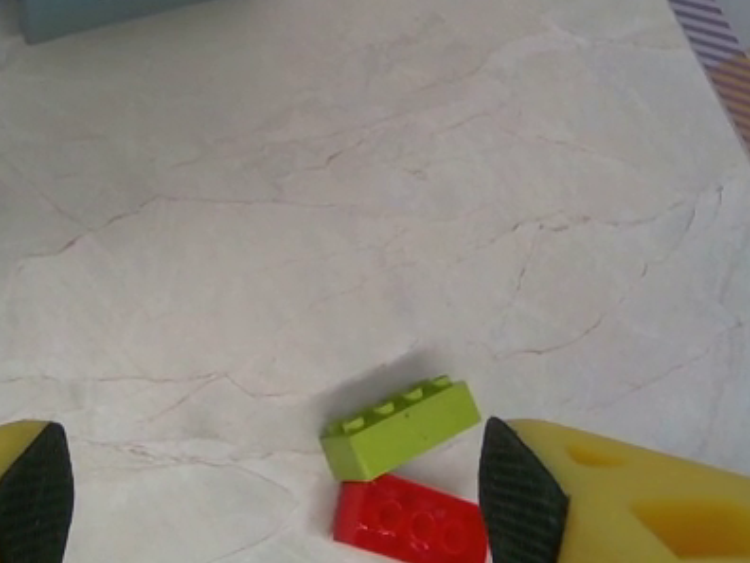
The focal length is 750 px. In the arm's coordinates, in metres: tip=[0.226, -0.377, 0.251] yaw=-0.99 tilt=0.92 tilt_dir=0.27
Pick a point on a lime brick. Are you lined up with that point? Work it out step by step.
Lime brick: at (400, 427)
Spot straight below the gripper: (50, 483)
Gap right in the image: about 0.138 m
Gap up in the image: about 0.022 m
Image right, in the arm's axes = (cos(yaw), sin(yaw)) = (cos(-0.99), sin(-0.99)) = (0.549, -0.836)
Image up, in the arm's axes = (-sin(yaw), cos(yaw)) = (0.836, 0.549)
Move = gap right * image right + gap up * image up = 0.138 * (0.549, -0.836) + 0.022 * (0.836, 0.549) = (0.094, -0.103) m
Goal = tip + move = (0.226, -0.377) + (0.094, -0.103) = (0.320, -0.480) m
Distance to move = sqrt(0.094^2 + (-0.103)^2) = 0.139 m
Lined up (within 0.02 m)? 0.139 >= 0.02, so no
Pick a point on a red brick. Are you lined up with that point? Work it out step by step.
Red brick: at (413, 522)
Spot straight below the gripper: (50, 483)
Gap right in the image: about 0.148 m
Gap up in the image: about -0.016 m
Image right, in the arm's axes = (cos(yaw), sin(yaw)) = (cos(-0.99), sin(-0.99)) = (0.549, -0.836)
Image up, in the arm's axes = (-sin(yaw), cos(yaw)) = (0.836, 0.549)
Move = gap right * image right + gap up * image up = 0.148 * (0.549, -0.836) + (-0.016) * (0.836, 0.549) = (0.068, -0.133) m
Goal = tip + move = (0.226, -0.377) + (0.068, -0.133) = (0.294, -0.510) m
Distance to move = sqrt(0.068^2 + (-0.133)^2) = 0.149 m
Lined up (within 0.02 m)? 0.149 >= 0.02, so no
